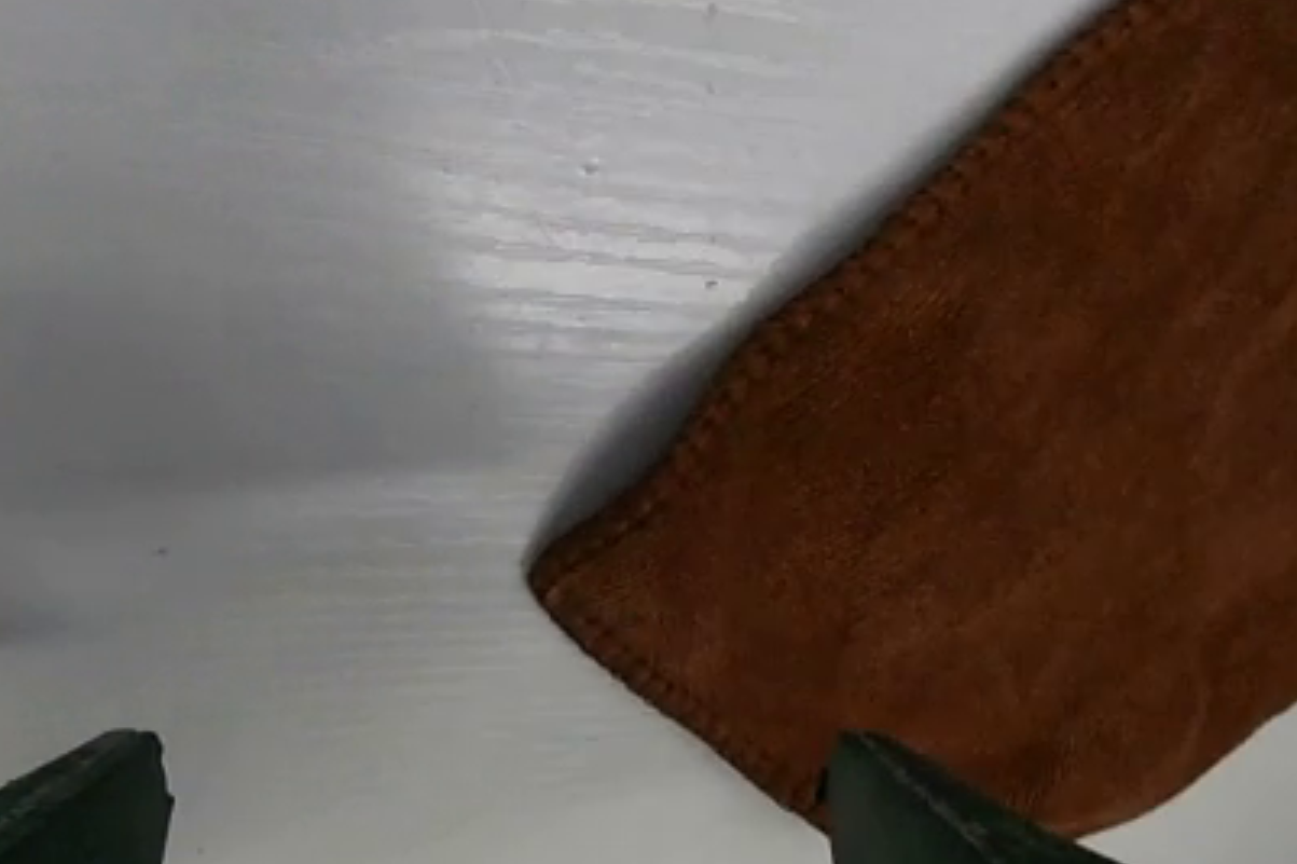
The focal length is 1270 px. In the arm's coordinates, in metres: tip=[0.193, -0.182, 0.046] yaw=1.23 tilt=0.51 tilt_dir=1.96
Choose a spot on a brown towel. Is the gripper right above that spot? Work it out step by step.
Brown towel: at (1191, 380)
Going straight down, the gripper lands at: (394, 593)
Gap right in the image ≈ 0.139 m
Gap up in the image ≈ 0.013 m
Image right, in the arm's axes = (cos(yaw), sin(yaw)) = (cos(1.23), sin(1.23)) = (0.334, 0.942)
Image up, in the arm's axes = (-sin(yaw), cos(yaw)) = (-0.942, 0.334)
Move = gap right · image right + gap up · image up = 0.139 · (0.334, 0.942) + 0.013 · (-0.942, 0.334) = (0.034, 0.135) m
Goal = tip + move = (0.193, -0.182) + (0.034, 0.135) = (0.227, -0.047) m
Distance to move = √(0.034² + 0.135²) = 0.139 m
Lined up (within 0.02 m)? 0.139 ≥ 0.02, so no
